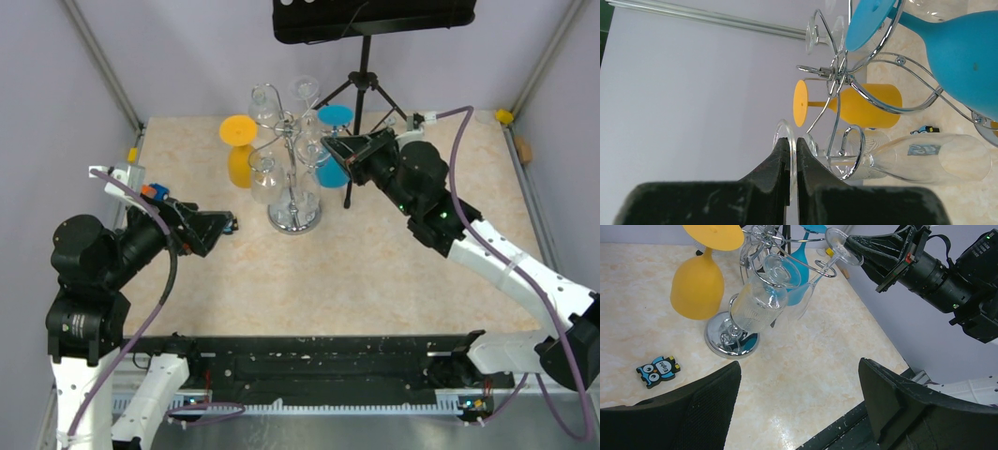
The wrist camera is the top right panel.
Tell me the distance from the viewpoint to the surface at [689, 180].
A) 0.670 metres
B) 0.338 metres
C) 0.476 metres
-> A
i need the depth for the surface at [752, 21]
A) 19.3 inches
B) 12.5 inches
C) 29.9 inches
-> C
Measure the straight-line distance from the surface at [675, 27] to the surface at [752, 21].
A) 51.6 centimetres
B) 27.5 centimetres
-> B
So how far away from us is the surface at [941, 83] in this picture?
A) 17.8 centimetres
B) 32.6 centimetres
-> A
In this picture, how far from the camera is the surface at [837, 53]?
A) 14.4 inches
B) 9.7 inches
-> B
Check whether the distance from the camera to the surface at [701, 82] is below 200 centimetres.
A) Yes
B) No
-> A
